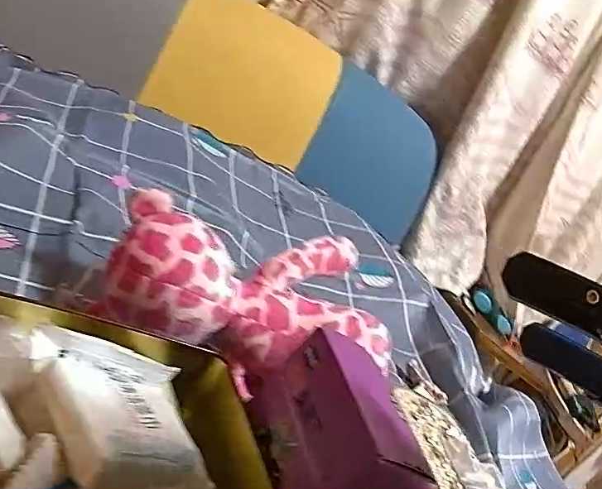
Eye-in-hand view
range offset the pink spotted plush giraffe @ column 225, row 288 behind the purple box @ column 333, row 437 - 0.105 meters
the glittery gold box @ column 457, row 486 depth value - 0.273 meters
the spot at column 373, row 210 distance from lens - 1.270 meters
